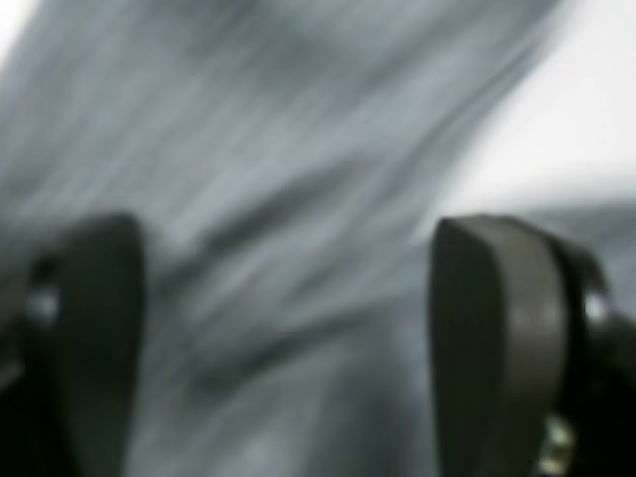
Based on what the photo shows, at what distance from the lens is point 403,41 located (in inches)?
6.79

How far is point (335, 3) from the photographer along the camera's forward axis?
171mm

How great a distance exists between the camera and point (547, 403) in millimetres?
83

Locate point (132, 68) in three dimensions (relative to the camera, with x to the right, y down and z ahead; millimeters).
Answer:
(-41, -37, 161)

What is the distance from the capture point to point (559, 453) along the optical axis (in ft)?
0.278

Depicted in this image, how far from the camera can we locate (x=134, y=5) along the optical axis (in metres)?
0.164

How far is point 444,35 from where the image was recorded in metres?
0.175

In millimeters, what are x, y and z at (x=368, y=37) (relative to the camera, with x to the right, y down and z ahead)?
(11, -45, 171)

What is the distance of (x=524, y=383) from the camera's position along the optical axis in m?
0.082

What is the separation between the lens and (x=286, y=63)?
0.167 metres

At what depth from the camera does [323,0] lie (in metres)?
0.170
